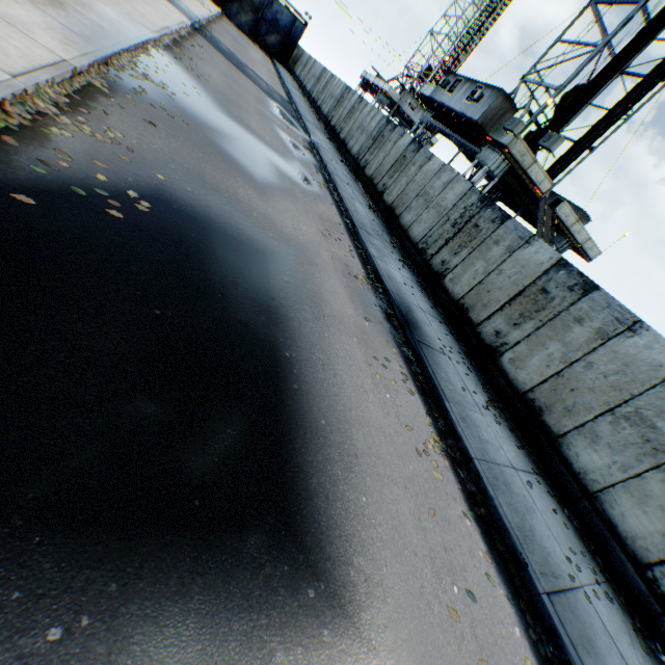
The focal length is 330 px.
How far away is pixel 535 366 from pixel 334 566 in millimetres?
7417

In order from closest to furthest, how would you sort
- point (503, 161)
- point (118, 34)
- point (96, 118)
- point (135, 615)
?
point (135, 615) → point (96, 118) → point (118, 34) → point (503, 161)

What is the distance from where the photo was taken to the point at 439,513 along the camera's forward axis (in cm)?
445

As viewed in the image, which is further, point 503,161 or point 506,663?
point 503,161

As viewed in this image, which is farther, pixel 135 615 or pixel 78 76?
pixel 78 76

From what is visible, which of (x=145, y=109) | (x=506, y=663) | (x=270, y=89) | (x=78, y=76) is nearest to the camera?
(x=506, y=663)

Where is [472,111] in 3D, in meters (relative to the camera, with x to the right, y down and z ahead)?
(8.08, -12.76, 19.22)

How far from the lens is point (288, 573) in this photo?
8.93ft

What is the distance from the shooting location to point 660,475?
19.7 ft

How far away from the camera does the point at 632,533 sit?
6012mm

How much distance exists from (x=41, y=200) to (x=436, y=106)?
2577 cm

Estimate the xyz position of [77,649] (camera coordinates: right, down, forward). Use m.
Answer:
(-1.36, 1.70, 1.78)

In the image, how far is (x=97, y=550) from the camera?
2.08 m

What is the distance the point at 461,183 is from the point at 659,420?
32.1 ft

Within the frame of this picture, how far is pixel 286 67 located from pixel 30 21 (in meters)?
53.5

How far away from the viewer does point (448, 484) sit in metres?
5.05

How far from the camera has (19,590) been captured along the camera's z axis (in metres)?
1.78

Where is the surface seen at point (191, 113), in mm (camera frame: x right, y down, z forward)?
(-3751, -5828, 8859)

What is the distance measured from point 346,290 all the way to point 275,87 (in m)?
26.6

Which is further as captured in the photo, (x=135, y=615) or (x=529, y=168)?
(x=529, y=168)

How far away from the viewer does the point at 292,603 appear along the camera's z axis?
2.59 meters

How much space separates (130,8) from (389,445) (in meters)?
16.4

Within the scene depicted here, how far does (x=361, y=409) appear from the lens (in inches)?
192
